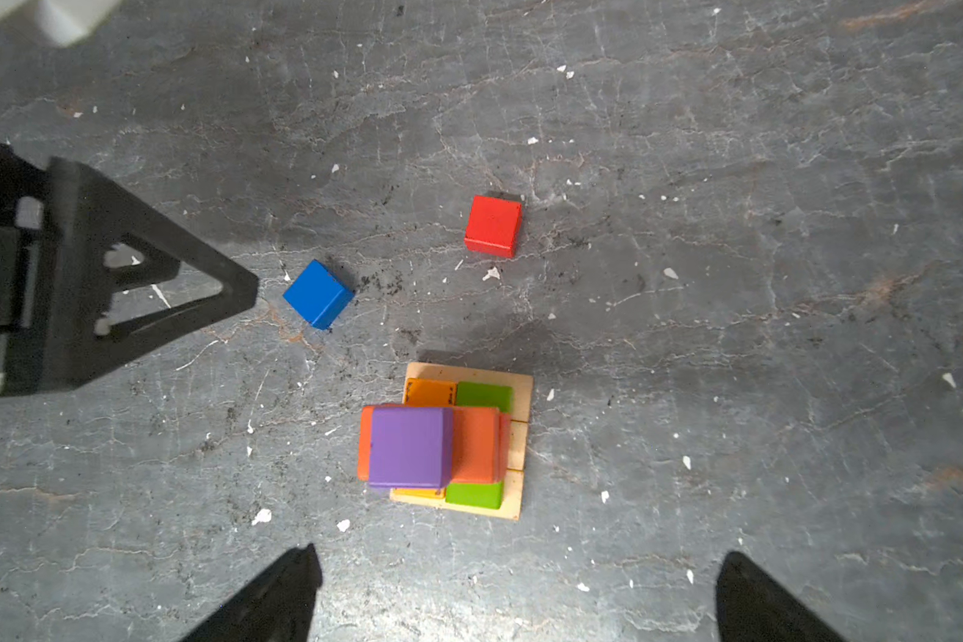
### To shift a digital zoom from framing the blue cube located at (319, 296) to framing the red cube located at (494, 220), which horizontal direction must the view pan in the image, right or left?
Right.

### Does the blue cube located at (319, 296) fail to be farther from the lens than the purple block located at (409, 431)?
No.

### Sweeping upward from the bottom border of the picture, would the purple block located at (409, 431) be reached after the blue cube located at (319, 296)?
No.

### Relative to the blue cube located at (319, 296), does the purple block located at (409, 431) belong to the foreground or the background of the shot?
The foreground.

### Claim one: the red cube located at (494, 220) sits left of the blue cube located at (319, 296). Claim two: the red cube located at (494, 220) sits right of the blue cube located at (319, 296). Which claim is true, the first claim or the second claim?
The second claim.

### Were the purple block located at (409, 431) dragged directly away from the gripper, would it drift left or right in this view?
Left.

